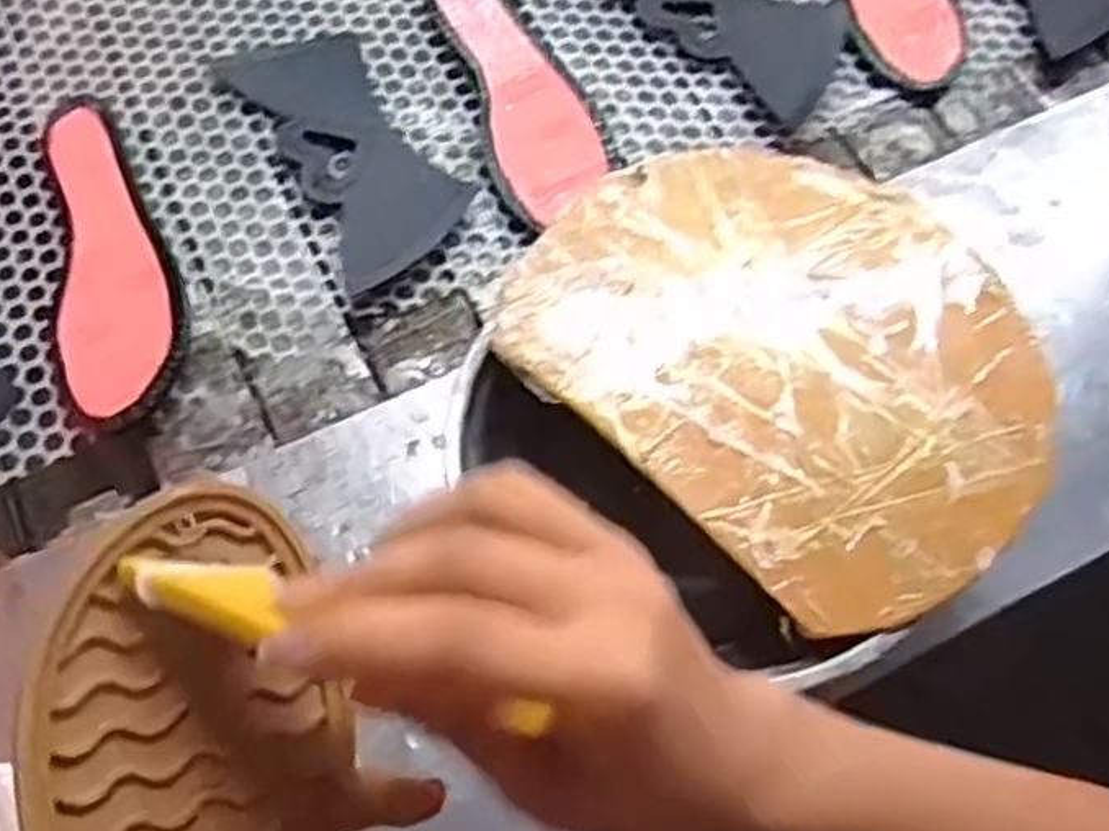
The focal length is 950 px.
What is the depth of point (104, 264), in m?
0.545
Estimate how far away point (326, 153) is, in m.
0.589
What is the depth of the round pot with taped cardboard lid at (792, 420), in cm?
45.2
